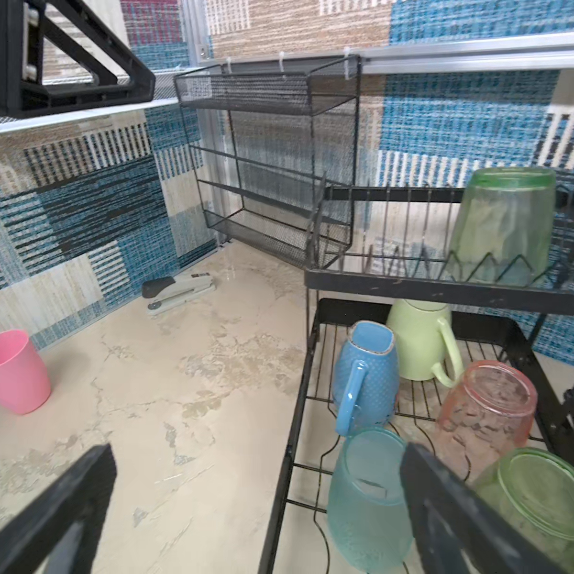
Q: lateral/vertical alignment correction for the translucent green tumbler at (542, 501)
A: Adjust 0.223 metres right and 0.167 metres down.
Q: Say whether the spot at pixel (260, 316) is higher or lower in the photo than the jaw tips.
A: The spot at pixel (260, 316) is higher in the photo.
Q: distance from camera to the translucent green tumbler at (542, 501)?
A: Estimated at 0.253 metres.
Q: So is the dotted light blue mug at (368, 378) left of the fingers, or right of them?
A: Right.
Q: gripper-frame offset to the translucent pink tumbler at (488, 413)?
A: In the gripper frame, the offset from the fingertips to the translucent pink tumbler at (488, 413) is 0.229 metres right, 0.163 metres down and 0.172 metres forward.
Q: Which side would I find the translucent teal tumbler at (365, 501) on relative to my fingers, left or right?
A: The answer is right.
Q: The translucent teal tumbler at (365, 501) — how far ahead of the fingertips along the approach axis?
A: About 0.090 metres, forward only.
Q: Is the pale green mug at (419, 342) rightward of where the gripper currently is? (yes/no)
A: Yes
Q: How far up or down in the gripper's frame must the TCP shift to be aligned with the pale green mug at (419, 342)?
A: The gripper's vertical error to the pale green mug at (419, 342), expressed in its own frame, is 0.166 metres down.
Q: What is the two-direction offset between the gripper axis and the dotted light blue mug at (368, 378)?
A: The in-plane displacement from the gripper axis to the dotted light blue mug at (368, 378) amounts to 0.125 metres right and 0.167 metres down.
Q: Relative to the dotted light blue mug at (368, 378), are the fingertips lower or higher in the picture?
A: In the picture, the fingertips appear lower than the dotted light blue mug at (368, 378).
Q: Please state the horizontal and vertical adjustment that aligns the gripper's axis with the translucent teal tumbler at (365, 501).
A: The alignment correction needed for the translucent teal tumbler at (365, 501) in the gripper's frame is 0.083 metres right and 0.162 metres down.
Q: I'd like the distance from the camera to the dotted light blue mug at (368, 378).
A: It's about 0.369 metres away.
